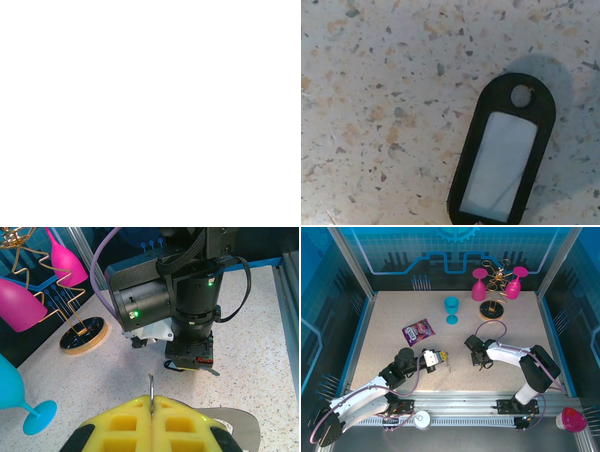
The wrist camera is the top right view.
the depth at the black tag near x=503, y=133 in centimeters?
9.7 cm

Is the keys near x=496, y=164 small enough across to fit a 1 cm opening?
no

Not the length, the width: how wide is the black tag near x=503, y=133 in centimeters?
2.2 cm

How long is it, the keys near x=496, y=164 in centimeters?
4.3 cm

